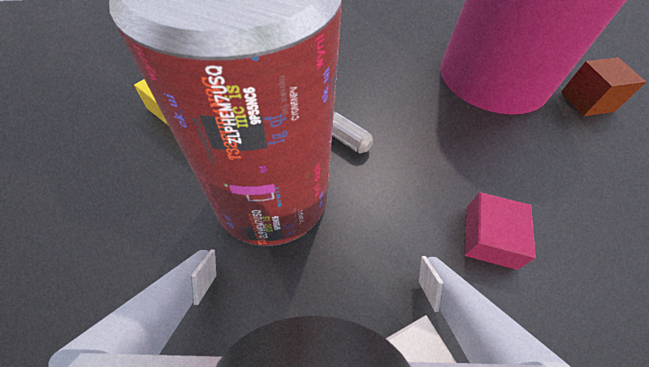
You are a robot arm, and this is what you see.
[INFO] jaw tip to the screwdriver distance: 8.7 cm
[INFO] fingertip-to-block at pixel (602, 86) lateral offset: right: 19.6 cm
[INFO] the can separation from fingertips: 9.7 cm
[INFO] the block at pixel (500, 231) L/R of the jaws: right
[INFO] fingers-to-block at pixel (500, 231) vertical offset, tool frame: up: 1.5 cm
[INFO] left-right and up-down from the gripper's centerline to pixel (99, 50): left: 18.2 cm, then up: 12.2 cm
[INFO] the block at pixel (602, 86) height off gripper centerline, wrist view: up: 9.0 cm
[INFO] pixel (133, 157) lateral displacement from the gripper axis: left: 11.9 cm
